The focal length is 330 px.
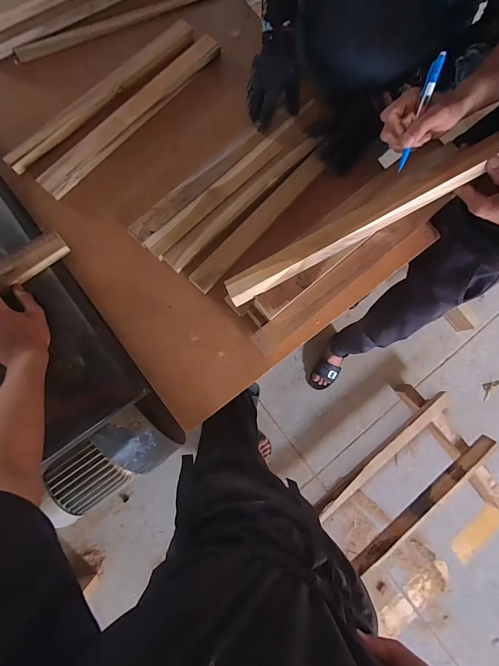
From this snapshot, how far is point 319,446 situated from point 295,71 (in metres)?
1.277

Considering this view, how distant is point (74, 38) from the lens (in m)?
0.659

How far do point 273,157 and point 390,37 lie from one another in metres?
0.273

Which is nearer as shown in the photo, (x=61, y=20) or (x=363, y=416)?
(x=61, y=20)

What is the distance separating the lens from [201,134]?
2.185 ft

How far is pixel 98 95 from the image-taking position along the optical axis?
64.0 centimetres

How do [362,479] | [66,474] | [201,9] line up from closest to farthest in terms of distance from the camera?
1. [201,9]
2. [66,474]
3. [362,479]

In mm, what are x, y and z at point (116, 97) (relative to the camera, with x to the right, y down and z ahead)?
(-263, -466, 647)

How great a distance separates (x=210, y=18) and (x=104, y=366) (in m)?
0.767

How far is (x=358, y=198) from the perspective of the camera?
1.903 feet

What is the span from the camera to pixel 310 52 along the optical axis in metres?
0.626

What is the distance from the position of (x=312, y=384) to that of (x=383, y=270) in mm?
824

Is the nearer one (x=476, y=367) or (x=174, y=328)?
(x=174, y=328)

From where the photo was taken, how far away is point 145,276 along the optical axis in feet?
2.004

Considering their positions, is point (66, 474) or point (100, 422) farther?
point (66, 474)

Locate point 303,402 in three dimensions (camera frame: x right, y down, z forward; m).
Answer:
(0.234, 0.299, 1.414)

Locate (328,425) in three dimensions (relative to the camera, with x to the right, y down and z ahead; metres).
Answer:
(0.343, 0.404, 1.423)

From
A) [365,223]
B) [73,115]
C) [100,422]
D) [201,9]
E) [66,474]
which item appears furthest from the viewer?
[66,474]

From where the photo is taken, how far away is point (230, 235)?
24.93 inches

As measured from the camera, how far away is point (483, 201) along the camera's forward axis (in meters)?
0.491

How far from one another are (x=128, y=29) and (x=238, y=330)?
26.36 inches

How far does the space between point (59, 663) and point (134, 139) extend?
2.416 feet

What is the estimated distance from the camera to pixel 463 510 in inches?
56.32
